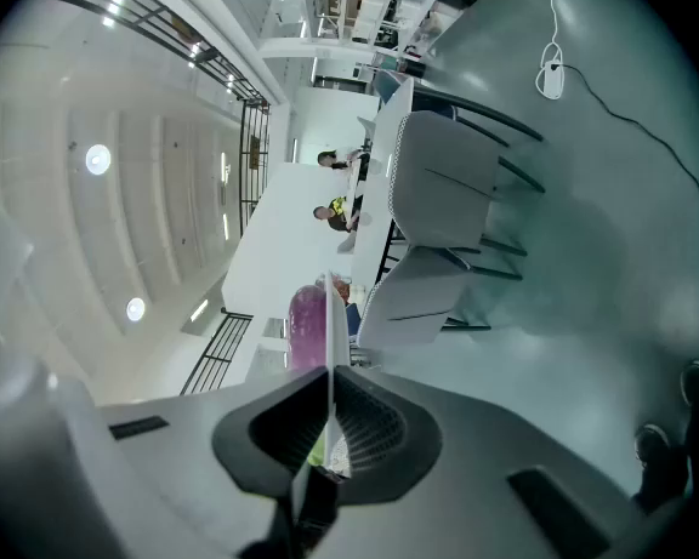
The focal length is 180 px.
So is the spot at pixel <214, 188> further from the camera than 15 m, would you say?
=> no
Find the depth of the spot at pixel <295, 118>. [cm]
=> 442.1 cm
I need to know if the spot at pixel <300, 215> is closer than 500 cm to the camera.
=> yes
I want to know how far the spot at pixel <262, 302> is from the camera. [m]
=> 4.699 m
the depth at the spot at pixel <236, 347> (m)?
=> 4.306 m
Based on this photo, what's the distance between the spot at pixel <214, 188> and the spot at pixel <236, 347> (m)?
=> 6.775 m
